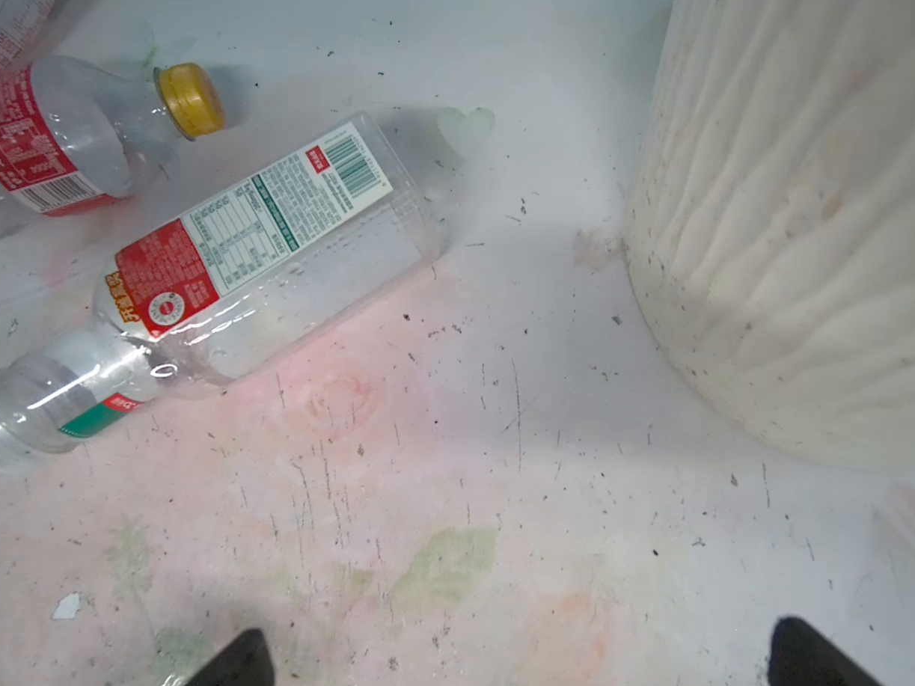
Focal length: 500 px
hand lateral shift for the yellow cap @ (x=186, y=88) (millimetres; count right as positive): -166
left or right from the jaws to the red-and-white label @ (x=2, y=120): left
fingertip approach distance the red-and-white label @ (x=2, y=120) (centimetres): 18.3
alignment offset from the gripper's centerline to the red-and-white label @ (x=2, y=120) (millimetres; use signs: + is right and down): (-231, -75)
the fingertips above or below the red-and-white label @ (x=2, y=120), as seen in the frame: below
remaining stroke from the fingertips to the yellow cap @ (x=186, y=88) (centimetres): 22.1
